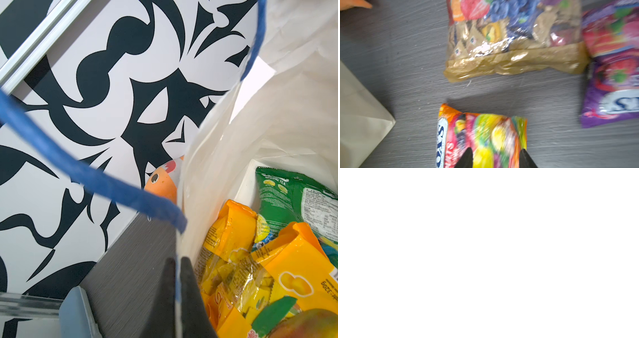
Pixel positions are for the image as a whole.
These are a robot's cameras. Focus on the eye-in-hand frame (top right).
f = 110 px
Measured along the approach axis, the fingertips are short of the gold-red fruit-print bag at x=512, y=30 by 9.2 centimeters.
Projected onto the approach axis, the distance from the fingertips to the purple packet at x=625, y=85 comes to 5.7 centimeters.
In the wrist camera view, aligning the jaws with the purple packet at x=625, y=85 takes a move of 14.7 centimeters to the right and 3.3 centimeters up.
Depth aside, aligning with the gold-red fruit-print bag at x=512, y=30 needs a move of 1.8 centimeters to the right and 8.5 centimeters up.
